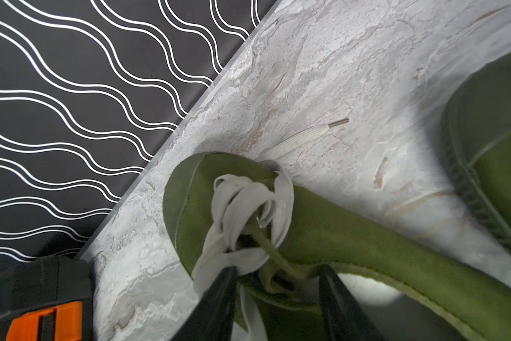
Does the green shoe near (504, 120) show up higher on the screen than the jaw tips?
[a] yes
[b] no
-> a
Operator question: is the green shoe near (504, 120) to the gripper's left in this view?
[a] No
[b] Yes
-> a
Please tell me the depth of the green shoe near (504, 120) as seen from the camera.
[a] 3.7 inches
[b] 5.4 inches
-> a
